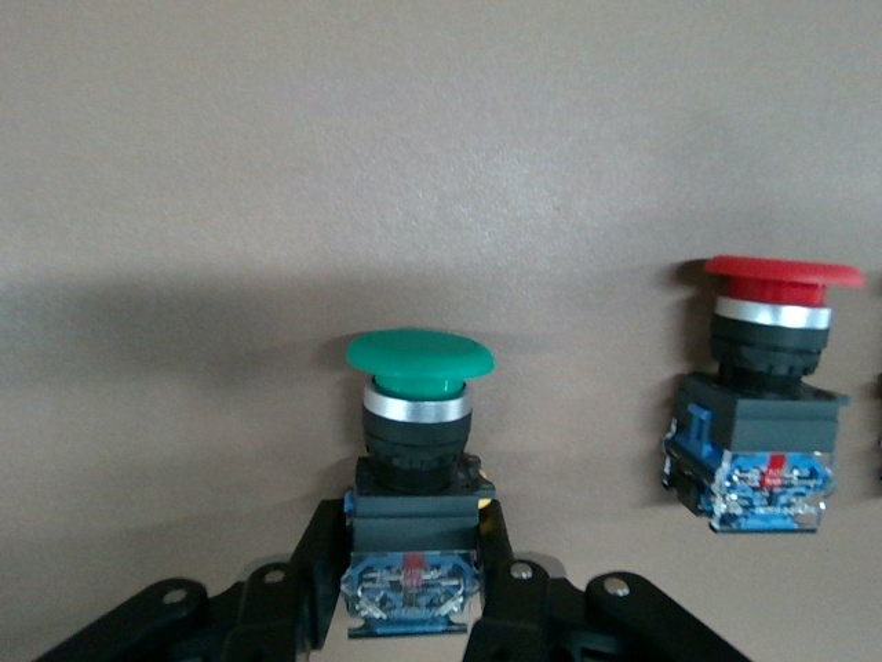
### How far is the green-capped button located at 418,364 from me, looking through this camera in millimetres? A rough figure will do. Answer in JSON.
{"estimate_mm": 127}

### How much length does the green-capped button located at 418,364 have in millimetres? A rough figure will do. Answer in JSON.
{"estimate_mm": 35}

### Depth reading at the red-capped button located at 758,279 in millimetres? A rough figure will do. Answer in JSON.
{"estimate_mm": 142}

